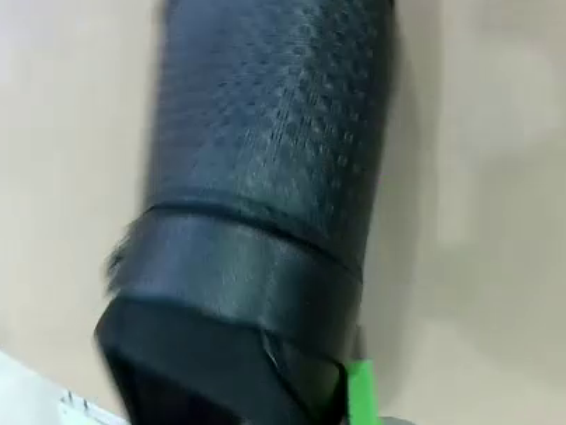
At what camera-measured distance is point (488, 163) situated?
194 millimetres

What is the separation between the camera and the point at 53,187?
1.015 feet

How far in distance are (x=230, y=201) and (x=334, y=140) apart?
3.0 centimetres

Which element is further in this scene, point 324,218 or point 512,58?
point 512,58

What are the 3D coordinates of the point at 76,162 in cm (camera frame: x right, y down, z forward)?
(-12.6, -3.2, 29.4)

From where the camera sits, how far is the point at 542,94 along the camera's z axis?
0.581 ft

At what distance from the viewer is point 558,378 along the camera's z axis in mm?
202

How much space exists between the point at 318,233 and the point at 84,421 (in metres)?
0.616

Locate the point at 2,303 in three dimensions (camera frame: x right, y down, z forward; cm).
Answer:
(-23.8, 7.2, 38.1)

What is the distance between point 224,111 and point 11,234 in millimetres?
290

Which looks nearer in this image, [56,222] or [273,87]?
[273,87]

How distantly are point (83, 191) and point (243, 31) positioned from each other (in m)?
0.199

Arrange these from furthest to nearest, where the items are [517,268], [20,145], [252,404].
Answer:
[20,145] > [517,268] > [252,404]

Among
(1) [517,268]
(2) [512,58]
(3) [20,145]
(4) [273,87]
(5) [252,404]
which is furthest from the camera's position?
(3) [20,145]

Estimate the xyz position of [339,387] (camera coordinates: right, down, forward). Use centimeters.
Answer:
(1.4, 4.4, 12.1)

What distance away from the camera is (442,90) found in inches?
7.66

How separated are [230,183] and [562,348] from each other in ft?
0.557

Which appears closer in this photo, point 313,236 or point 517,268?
point 313,236

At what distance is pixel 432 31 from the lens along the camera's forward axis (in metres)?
0.189

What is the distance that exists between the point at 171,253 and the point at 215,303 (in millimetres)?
19

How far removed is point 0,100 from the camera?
12.35 inches

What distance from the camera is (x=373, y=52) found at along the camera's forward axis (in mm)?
133

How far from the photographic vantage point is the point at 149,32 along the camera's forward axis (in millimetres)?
247
